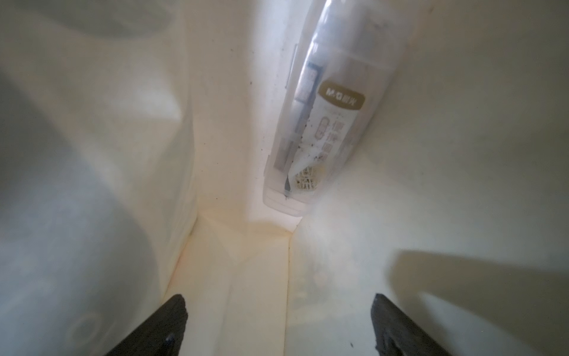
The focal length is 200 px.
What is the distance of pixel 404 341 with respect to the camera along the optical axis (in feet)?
0.226

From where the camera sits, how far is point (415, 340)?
6.5cm

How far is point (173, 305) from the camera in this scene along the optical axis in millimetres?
83

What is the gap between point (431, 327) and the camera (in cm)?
8.1

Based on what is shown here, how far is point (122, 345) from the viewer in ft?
0.209
